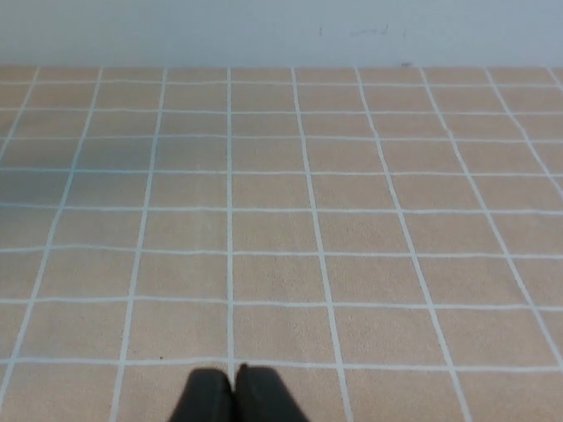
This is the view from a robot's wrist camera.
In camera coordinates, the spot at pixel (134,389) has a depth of 0.338 meters.
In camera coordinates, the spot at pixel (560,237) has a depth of 0.444 meters.
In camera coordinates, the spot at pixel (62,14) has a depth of 0.583 meters.
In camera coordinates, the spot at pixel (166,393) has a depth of 0.337 meters.
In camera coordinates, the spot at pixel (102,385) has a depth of 0.338 meters.
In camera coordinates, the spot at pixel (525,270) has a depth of 0.419 meters.
